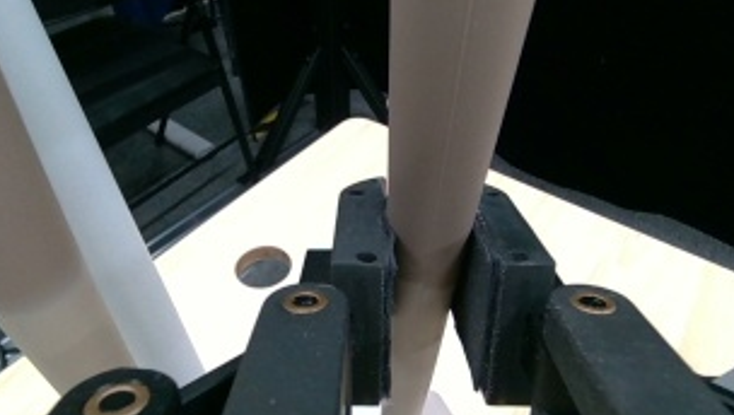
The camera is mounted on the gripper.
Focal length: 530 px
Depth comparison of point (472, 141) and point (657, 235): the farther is point (657, 235).
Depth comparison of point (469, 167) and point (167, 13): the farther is point (167, 13).
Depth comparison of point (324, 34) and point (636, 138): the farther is point (324, 34).
